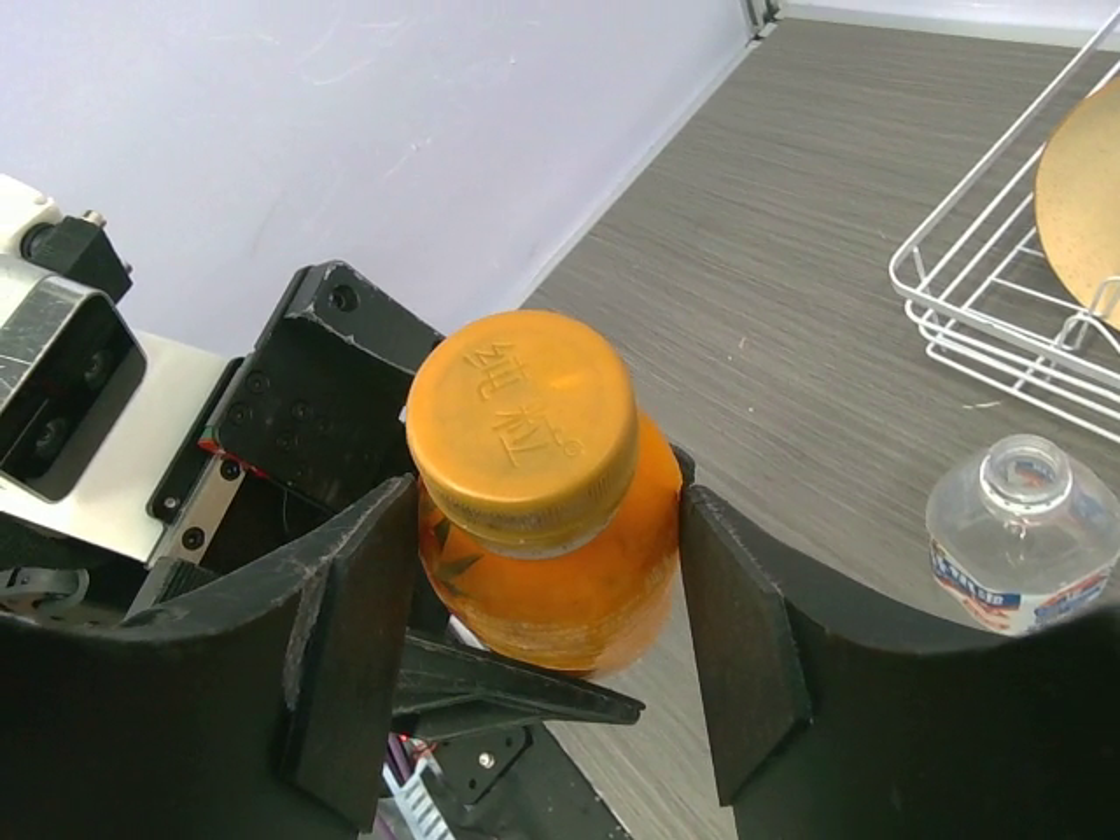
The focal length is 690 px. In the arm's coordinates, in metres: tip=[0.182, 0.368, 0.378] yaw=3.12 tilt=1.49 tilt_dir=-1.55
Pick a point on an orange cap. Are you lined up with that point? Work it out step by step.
Orange cap: at (522, 412)
Going straight down, the gripper lands at: (549, 501)
Offset right in the picture ≈ 0.017 m (as if seen from straight overhead; perspective puts the point's pixel left of the landing spot)
Offset up in the picture ≈ -0.008 m (as if seen from straight overhead; perspective puts the point's pixel above the landing spot)
Picture right, in the arm's axes = (cos(yaw), sin(yaw)) = (cos(3.12), sin(3.12)) = (-1.000, 0.022)
Picture up, in the arm's axes = (-sin(yaw), cos(yaw)) = (-0.022, -1.000)
Move = offset right * picture right + offset up * picture up = 0.017 * (-1.000, 0.022) + (-0.008) * (-0.022, -1.000) = (-0.017, 0.008) m
Goal = tip + move = (0.182, 0.368) + (-0.017, 0.008) = (0.165, 0.376) m
Length of the move = sqrt((-0.017)^2 + 0.008^2) = 0.019 m
Lined up (within 0.02 m)? 0.019 < 0.02, so yes
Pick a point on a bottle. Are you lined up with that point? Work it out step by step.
Bottle: at (550, 482)
Going straight down, the gripper lands at: (549, 501)
Offset right in the picture ≈ 0.021 m
Offset up in the picture ≈ -0.020 m (as if seen from straight overhead; perspective puts the point's pixel above the landing spot)
Picture right, in the arm's axes = (cos(yaw), sin(yaw)) = (cos(3.12), sin(3.12)) = (-1.000, 0.022)
Picture up, in the arm's axes = (-sin(yaw), cos(yaw)) = (-0.022, -1.000)
Move = offset right * picture right + offset up * picture up = 0.021 * (-1.000, 0.022) + (-0.020) * (-0.022, -1.000) = (-0.021, 0.020) m
Goal = tip + move = (0.182, 0.368) + (-0.021, 0.020) = (0.161, 0.388) m
Length of the move = sqrt((-0.021)^2 + 0.020^2) = 0.029 m
Lined up (within 0.02 m)? 0.029 >= 0.02, so no
